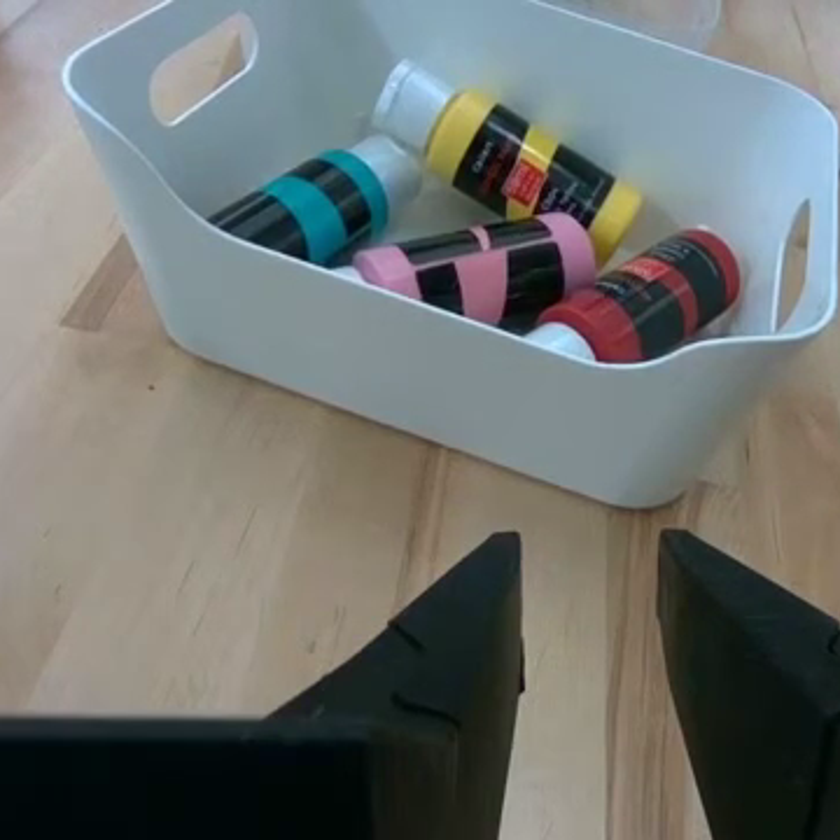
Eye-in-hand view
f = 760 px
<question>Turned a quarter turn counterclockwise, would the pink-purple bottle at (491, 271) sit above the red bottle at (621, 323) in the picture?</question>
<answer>No.</answer>
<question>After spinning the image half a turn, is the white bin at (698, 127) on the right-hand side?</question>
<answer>No.</answer>
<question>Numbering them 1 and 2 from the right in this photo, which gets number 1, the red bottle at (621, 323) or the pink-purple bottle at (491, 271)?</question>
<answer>The red bottle.</answer>
